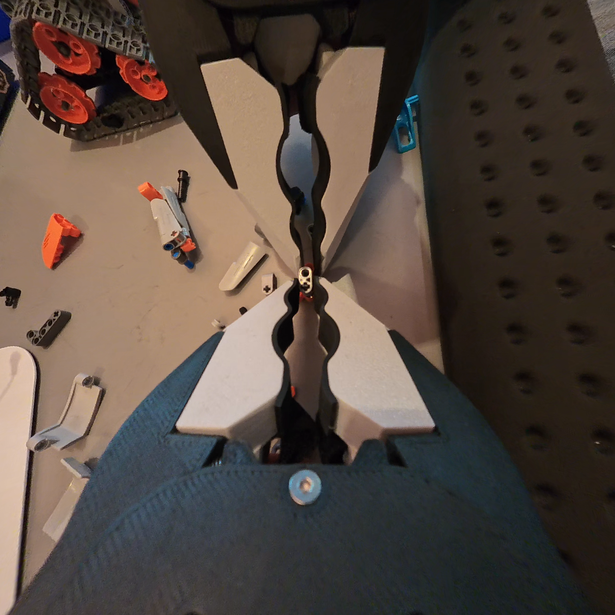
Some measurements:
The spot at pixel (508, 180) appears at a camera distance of 136 millimetres.
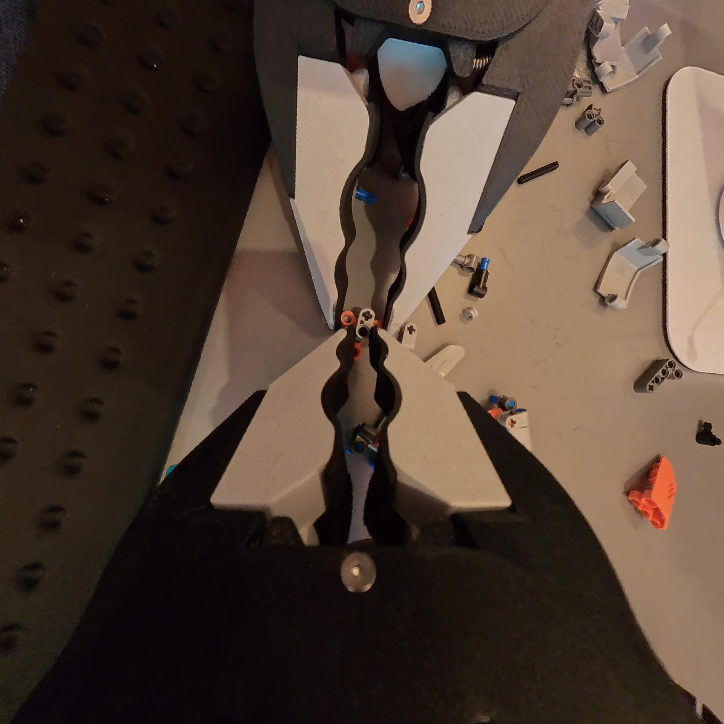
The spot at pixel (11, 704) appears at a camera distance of 112 millimetres.
